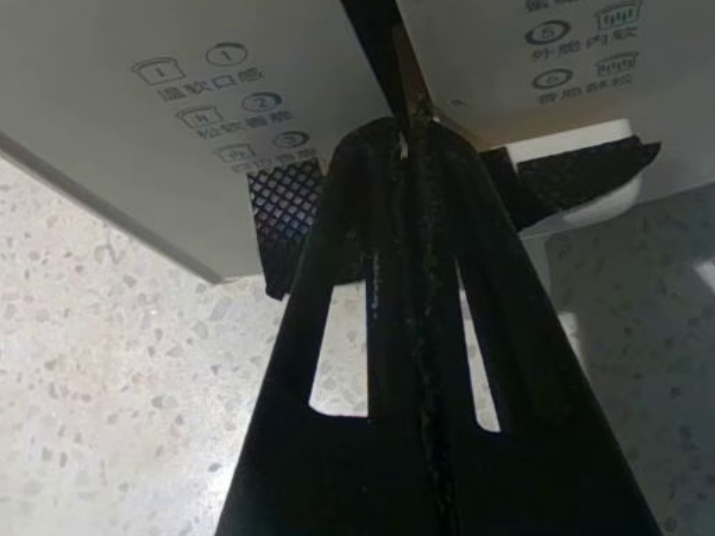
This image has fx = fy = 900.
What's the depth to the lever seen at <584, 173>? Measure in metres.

Around 0.142 m.

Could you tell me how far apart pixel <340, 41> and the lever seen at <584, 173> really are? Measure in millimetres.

I get 54 mm.

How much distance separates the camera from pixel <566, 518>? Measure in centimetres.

About 7.6 cm from the camera.

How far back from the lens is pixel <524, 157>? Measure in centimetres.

Estimated at 14.1 cm.

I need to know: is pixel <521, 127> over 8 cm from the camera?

yep

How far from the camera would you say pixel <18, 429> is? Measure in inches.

Close to 9.5 in.

